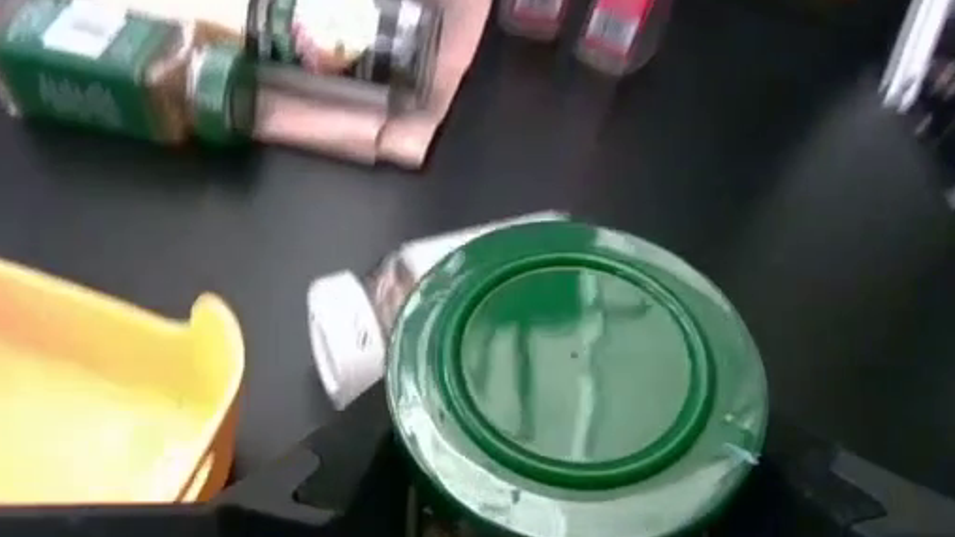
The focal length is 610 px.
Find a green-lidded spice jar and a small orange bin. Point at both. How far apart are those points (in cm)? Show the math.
Green-lidded spice jar: at (575, 377), depth ≈ 7.2 cm
Small orange bin: at (48, 396), depth ≈ 19.6 cm
Gap across the image ≈ 15.2 cm
Depth gap = 19.6 - 7.2 = 12.4 cm
Straight-line distance = sqrt(gap across the image^2 + depth gap^2) = sqrt(15.2^2 + 12.4^2) = 19.6 cm
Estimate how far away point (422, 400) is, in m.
0.072
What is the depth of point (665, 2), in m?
0.400
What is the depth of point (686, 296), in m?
0.080
